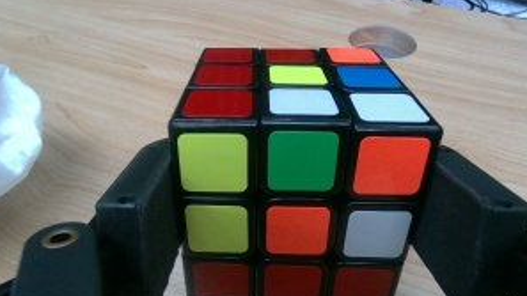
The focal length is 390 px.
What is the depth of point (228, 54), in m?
0.11
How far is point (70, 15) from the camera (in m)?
0.33
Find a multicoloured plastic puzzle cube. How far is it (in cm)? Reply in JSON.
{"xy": [306, 135], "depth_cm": 7.7}
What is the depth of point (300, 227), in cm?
8.6
